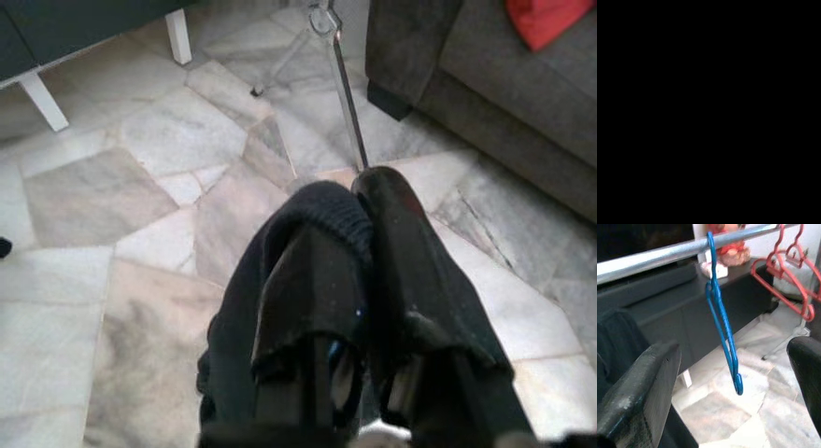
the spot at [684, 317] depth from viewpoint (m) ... 0.813
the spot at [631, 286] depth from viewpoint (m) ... 0.817
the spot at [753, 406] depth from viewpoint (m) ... 0.959
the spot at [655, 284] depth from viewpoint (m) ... 0.869
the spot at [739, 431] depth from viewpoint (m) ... 0.867
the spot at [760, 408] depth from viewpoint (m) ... 0.944
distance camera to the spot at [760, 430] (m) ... 0.855
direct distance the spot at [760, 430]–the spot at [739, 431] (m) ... 0.098
